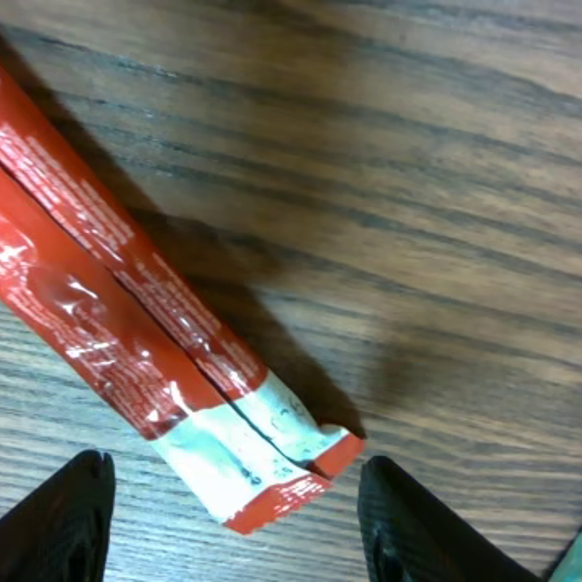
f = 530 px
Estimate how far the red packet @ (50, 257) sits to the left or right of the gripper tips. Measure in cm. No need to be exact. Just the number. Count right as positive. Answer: -3
